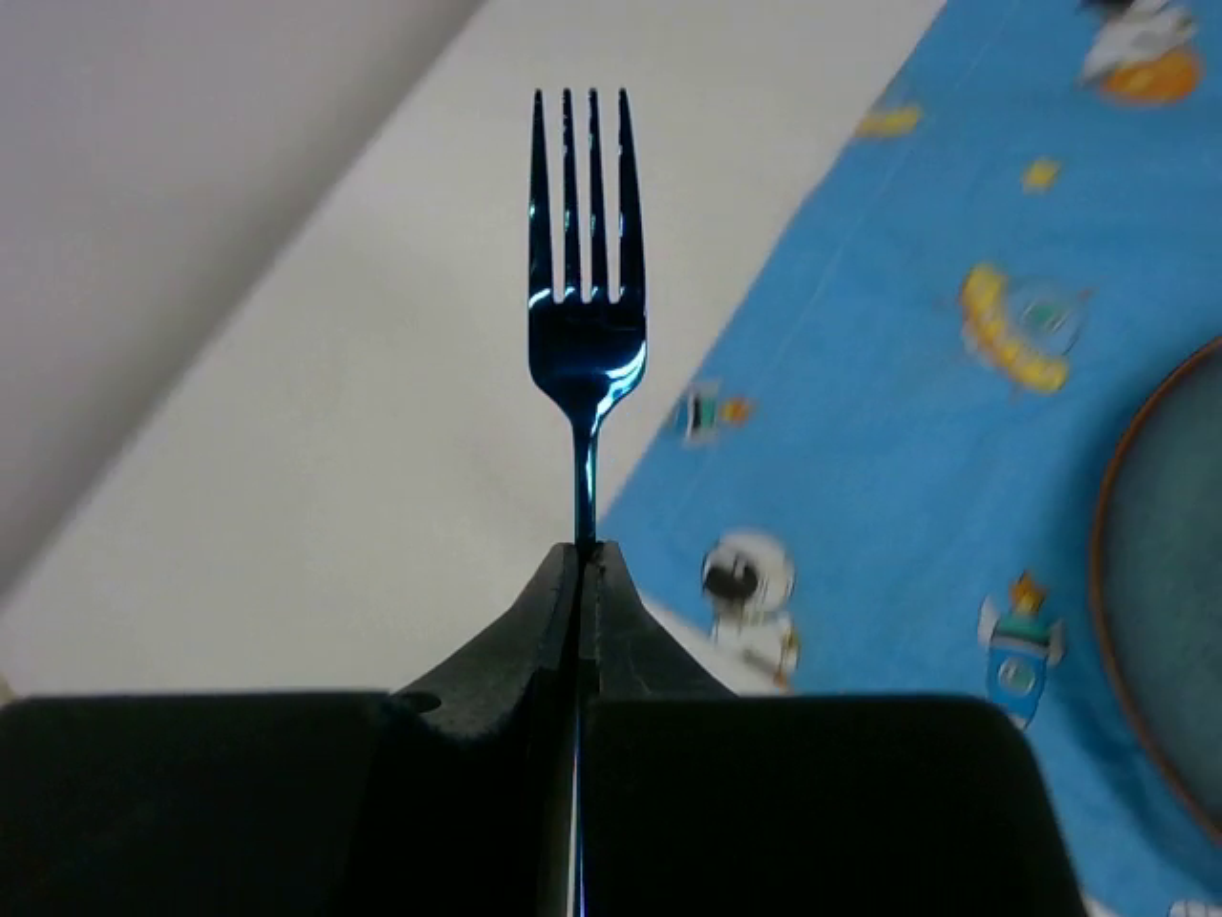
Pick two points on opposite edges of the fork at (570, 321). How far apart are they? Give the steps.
Actual size ≈ 2.2 cm
Opposite edges: (530, 323), (644, 320)
Size in pixels = √((644 − 530)² + (323 − 320)²) = 114 px
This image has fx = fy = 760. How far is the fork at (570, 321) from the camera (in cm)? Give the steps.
Depth = focal length × actual size / size in pixels = 760 × 2.2 / 114 = 14.7 cm
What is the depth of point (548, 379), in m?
0.14
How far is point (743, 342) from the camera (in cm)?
33.2
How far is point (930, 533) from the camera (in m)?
0.28
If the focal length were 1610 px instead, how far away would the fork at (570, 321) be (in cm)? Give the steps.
Depth = focal length × actual size / size in pixels = 1610 × 2.2 / 114 = 31.1 cm
